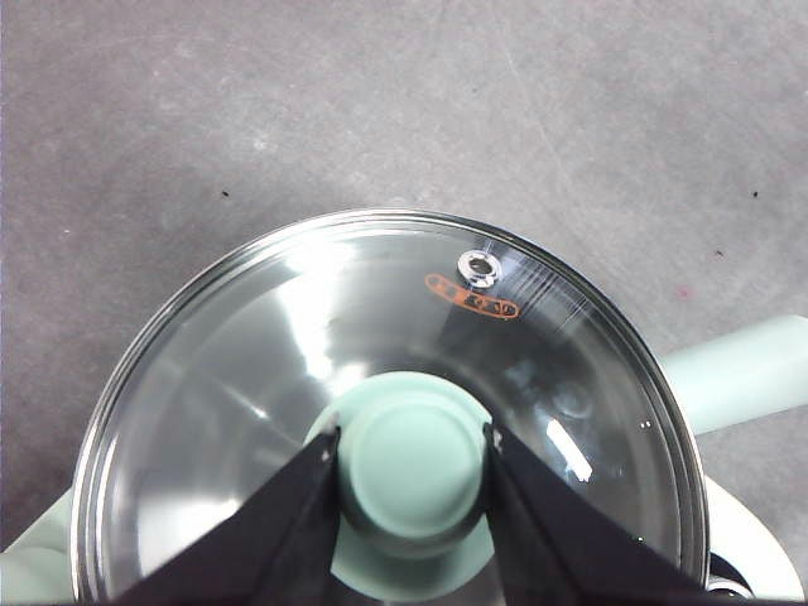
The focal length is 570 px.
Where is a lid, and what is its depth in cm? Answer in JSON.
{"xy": [402, 322], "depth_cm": 17.1}
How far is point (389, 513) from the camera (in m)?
0.103
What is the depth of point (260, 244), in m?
0.161
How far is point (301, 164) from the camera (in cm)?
34.4
